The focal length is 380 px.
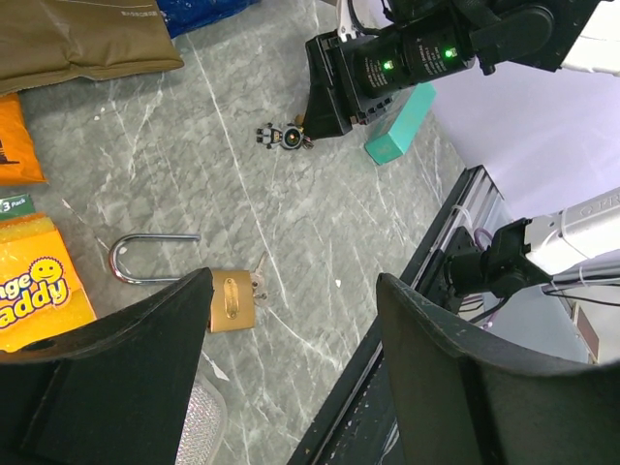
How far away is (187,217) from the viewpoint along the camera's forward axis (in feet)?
1.198

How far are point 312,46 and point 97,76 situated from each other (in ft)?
0.653

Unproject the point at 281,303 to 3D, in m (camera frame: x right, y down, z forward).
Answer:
(-0.029, 0.073, 0.406)

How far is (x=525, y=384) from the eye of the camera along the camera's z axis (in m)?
0.048

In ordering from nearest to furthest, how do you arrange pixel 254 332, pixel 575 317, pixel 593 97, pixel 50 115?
1. pixel 50 115
2. pixel 254 332
3. pixel 593 97
4. pixel 575 317

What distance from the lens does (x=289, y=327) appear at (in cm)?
40.5

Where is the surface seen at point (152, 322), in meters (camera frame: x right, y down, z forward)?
(-0.039, 0.022, 0.094)

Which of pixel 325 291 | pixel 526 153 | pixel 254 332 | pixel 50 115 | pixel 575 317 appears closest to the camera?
pixel 50 115

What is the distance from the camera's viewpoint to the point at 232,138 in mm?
419

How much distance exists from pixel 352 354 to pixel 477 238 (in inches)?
14.59

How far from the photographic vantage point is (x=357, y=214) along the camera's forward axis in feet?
1.684

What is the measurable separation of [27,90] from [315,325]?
0.344 meters

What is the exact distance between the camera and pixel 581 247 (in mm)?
433

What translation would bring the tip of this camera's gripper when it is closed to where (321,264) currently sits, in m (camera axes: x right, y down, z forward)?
(0.021, 0.018, 0.304)

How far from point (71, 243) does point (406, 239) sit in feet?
1.401

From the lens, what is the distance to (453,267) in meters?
0.584

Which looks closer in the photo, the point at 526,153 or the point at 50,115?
the point at 50,115

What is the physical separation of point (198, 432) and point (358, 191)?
1.147ft

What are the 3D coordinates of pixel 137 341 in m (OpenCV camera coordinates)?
(-0.039, 0.024, 0.086)

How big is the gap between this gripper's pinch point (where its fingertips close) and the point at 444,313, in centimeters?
6.5

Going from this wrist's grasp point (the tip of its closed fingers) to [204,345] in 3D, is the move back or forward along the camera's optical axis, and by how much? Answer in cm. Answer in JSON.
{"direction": "forward", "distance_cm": 19.7}

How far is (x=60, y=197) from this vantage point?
303 mm

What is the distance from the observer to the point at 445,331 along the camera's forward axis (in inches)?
3.43

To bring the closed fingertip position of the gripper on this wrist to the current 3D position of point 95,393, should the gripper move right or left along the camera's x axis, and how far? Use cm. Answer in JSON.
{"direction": "left", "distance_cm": 3.4}

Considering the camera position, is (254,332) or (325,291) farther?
(325,291)

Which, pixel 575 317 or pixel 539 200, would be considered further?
pixel 575 317

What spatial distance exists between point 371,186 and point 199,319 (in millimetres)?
443
